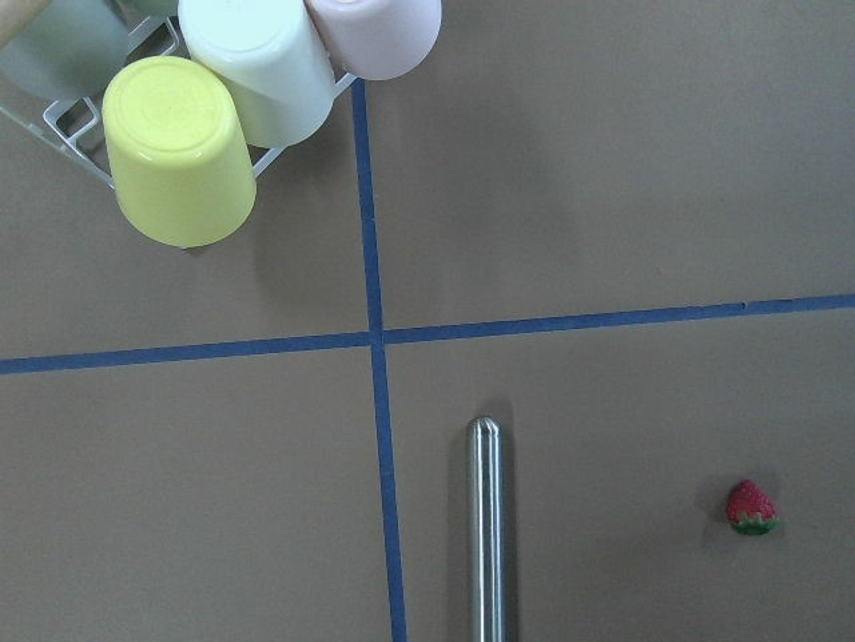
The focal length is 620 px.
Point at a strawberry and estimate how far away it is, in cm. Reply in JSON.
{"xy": [752, 508], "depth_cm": 41.1}
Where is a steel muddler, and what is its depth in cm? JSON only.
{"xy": [486, 537], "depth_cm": 41.2}
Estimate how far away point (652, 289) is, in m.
0.444
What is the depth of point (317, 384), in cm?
42.8
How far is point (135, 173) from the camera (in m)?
0.289
